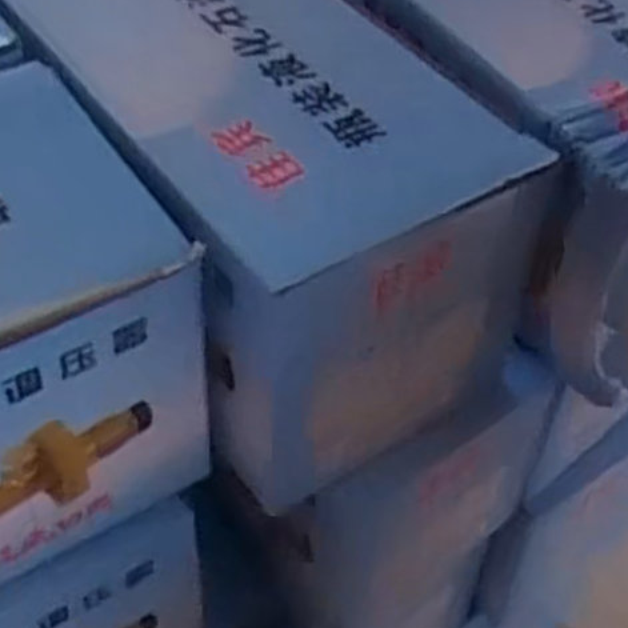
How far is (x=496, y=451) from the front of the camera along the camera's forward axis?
286 mm

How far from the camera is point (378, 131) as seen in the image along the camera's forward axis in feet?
0.74

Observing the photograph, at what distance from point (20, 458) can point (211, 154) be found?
0.236 ft

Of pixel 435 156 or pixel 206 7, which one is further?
pixel 206 7

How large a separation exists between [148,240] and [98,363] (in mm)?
25

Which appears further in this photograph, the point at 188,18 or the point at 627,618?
the point at 627,618

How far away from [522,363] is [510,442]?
2.4 centimetres

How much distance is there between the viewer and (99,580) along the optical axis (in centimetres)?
24.3

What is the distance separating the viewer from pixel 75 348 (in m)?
0.19

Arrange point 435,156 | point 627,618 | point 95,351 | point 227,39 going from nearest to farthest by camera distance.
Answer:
point 95,351 → point 435,156 → point 227,39 → point 627,618

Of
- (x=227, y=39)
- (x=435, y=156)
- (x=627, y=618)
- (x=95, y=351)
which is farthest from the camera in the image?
(x=627, y=618)

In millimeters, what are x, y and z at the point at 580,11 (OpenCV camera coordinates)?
(69, -79, 267)

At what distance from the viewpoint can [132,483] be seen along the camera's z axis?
231mm

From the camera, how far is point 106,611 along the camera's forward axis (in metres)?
0.25

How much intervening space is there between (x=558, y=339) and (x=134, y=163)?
0.12 meters

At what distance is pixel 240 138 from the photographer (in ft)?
0.73

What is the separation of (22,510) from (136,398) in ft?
0.11

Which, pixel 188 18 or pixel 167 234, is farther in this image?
pixel 188 18

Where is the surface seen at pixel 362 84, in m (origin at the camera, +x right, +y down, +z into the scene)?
(0.011, -0.052, 0.235)

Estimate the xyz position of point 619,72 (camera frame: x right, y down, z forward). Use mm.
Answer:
(74, -59, 250)

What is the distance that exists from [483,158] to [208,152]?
0.190 ft

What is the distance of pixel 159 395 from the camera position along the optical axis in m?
0.22

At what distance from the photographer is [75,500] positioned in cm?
22.4
